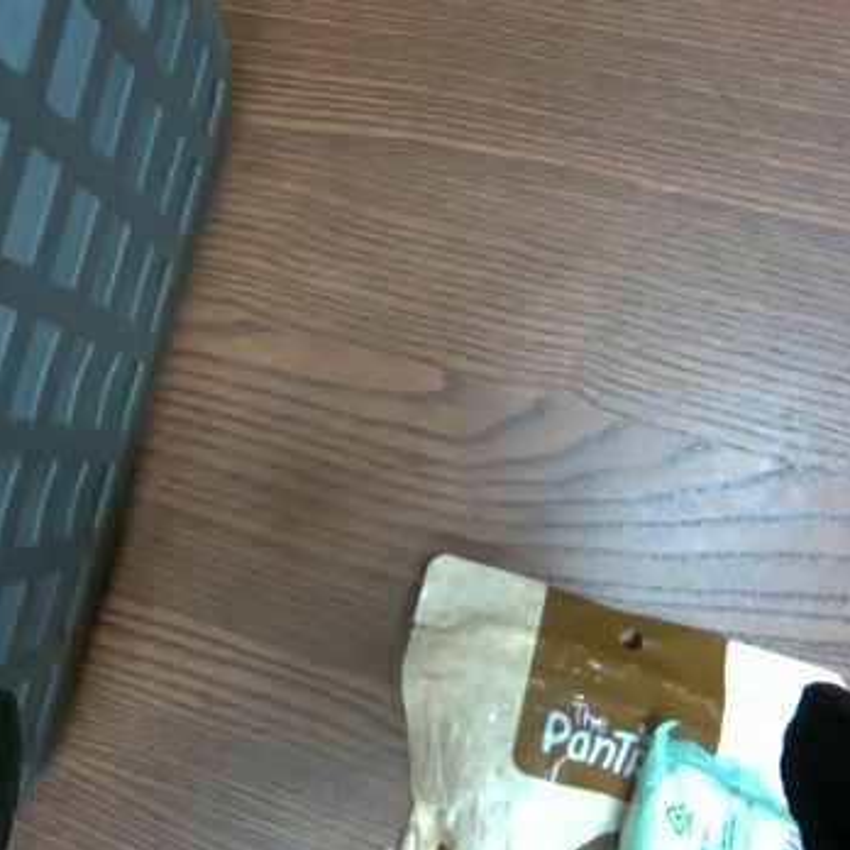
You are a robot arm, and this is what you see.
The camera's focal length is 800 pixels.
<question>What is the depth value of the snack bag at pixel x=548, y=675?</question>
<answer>Around 10.9in.</answer>
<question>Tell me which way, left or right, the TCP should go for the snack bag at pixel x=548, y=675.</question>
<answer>Right, that's it.</answer>
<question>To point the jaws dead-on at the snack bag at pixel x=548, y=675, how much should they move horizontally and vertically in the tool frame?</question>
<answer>Move the gripper 2.2in right and 4.8in down.</answer>
